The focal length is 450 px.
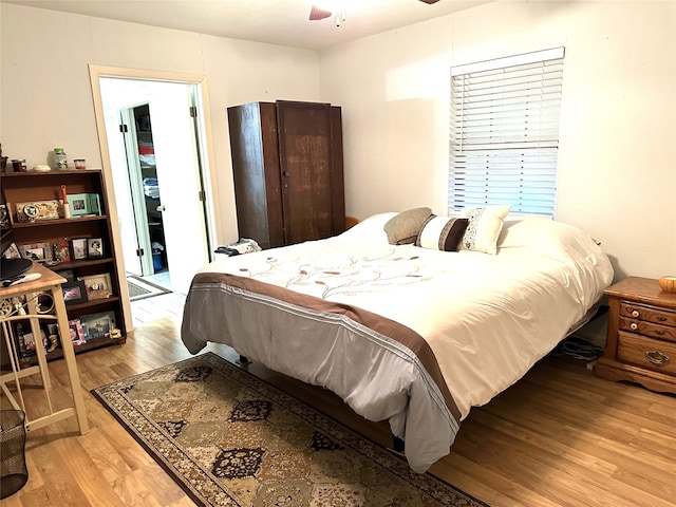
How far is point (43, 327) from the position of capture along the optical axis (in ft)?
11.1

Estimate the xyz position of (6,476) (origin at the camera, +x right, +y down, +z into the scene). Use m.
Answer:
(-1.48, 1.00, 2.03)

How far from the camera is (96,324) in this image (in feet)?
12.0

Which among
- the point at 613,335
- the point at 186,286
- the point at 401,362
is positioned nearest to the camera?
the point at 401,362

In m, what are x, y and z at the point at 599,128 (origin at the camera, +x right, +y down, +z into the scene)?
(1.74, -0.83, 3.03)

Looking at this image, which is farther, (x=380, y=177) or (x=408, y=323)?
(x=380, y=177)

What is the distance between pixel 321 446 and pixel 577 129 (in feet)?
8.70

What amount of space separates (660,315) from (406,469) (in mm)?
1702

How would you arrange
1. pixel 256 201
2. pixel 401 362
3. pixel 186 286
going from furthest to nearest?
1. pixel 186 286
2. pixel 256 201
3. pixel 401 362

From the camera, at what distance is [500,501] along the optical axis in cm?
184

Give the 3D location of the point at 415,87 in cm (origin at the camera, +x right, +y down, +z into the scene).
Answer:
(68, -147, 401)

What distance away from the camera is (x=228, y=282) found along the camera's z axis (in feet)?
8.91

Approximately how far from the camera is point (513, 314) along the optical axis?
7.17 ft

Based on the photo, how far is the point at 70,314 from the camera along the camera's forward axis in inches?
140

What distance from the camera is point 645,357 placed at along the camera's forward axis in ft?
8.65

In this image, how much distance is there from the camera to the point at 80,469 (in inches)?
83.8

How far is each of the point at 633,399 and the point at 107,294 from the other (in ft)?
12.3

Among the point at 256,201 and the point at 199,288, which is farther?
the point at 256,201

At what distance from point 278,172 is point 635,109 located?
2725mm

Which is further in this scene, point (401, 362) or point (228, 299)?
point (228, 299)

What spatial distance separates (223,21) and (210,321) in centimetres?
242

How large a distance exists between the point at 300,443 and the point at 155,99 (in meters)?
3.93

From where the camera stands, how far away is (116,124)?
18.9 feet
